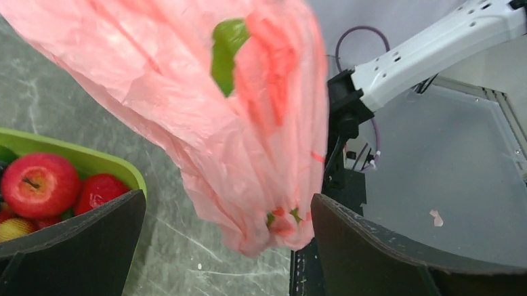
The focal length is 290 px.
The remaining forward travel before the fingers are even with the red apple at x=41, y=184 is 4.1 inches.
